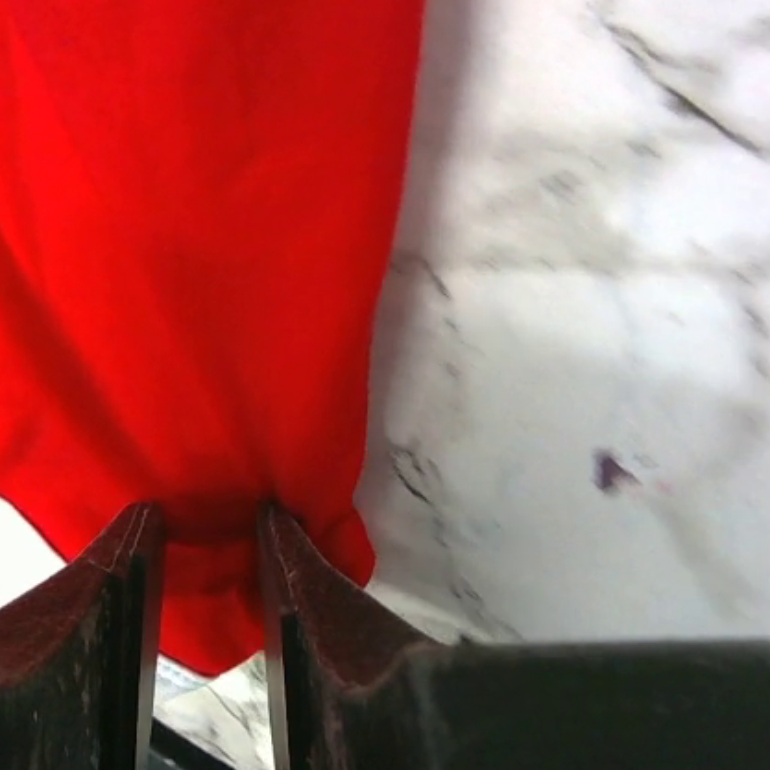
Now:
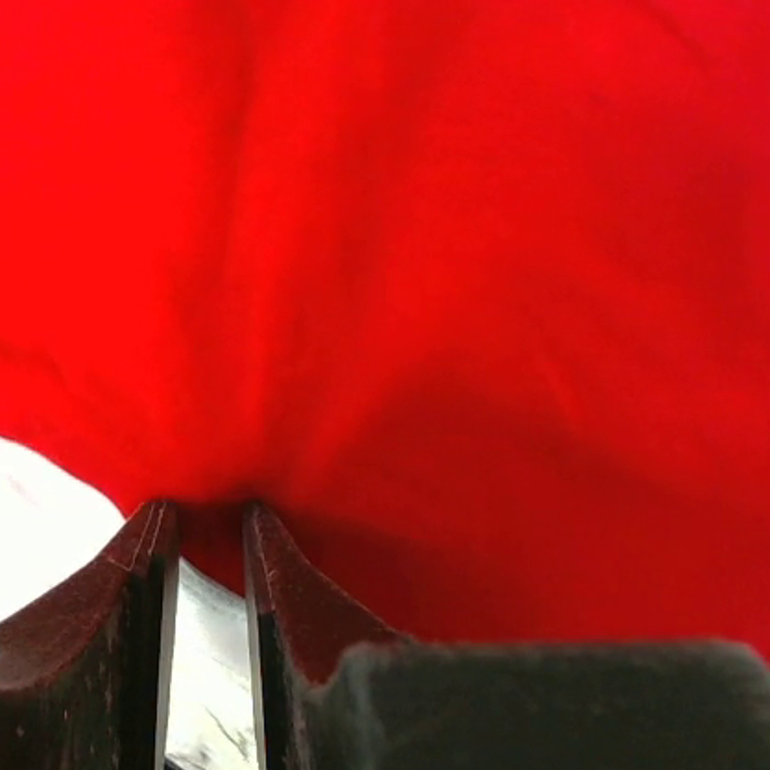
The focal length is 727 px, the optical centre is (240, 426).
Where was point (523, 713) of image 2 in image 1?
on the gripper
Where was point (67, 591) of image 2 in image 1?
on the gripper
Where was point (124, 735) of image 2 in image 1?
on the gripper
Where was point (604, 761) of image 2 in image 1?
on the gripper
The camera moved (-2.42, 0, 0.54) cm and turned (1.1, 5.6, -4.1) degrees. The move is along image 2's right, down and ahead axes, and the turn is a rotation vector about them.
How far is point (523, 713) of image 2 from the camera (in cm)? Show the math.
Match in image 1: it moves with the camera, so can't triangulate
Depth ≈ 3.1 cm
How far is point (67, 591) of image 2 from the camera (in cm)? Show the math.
Match in image 1: it moves with the camera, so can't triangulate
Depth ≈ 9.6 cm
